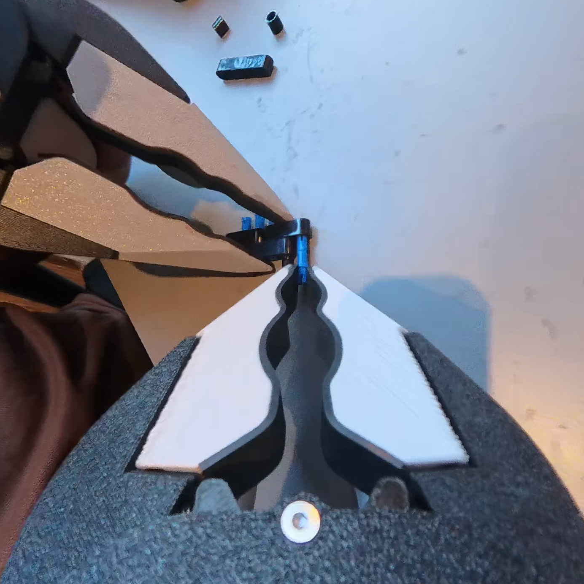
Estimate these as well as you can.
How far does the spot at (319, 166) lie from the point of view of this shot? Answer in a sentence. The picture puts the spot at (319, 166) at a depth of 170 mm.
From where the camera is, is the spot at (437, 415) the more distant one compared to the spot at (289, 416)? No
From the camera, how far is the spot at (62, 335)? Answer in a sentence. The spot at (62, 335) lies at roughly 265 mm from the camera.
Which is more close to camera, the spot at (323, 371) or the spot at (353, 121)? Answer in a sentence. Of the spot at (323, 371) and the spot at (353, 121), nearest the camera position is the spot at (323, 371).
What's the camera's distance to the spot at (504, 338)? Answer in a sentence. The spot at (504, 338) appears at a camera distance of 116 mm.
